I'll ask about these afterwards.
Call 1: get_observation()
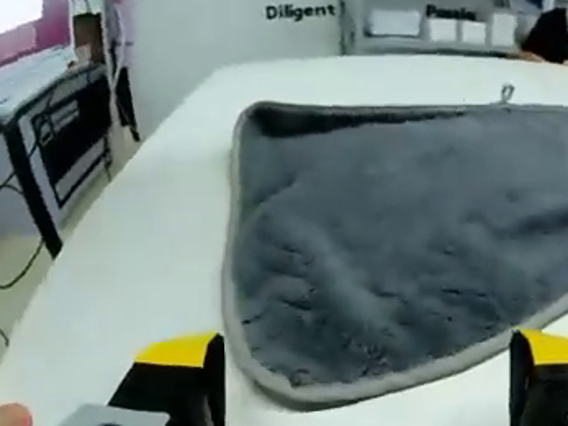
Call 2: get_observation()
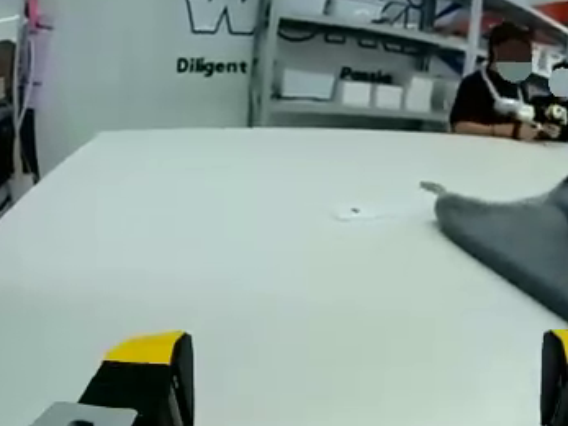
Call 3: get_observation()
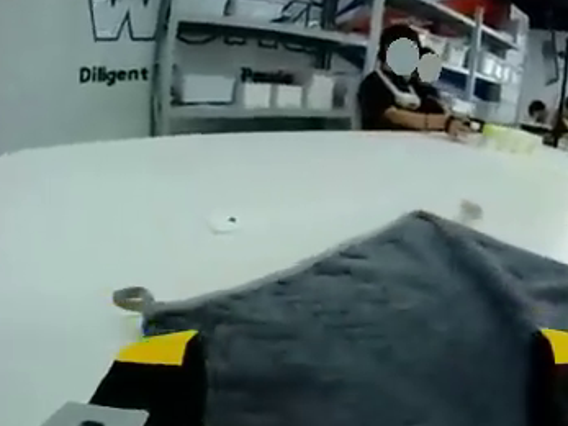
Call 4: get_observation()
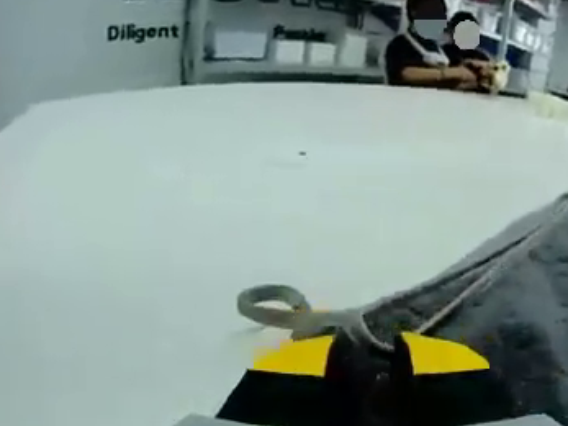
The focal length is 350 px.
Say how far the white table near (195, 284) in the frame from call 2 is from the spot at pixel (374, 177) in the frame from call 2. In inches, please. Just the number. 15.1
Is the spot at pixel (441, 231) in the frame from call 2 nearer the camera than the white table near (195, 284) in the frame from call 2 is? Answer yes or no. No
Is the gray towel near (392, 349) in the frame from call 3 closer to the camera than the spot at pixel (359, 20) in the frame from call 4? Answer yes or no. Yes
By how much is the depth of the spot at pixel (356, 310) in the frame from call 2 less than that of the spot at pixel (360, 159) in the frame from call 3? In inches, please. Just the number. 21.0
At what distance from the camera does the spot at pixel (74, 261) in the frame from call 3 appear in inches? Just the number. 12.1
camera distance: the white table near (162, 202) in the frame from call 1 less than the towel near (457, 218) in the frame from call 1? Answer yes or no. No
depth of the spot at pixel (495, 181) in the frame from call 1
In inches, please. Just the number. 9.9
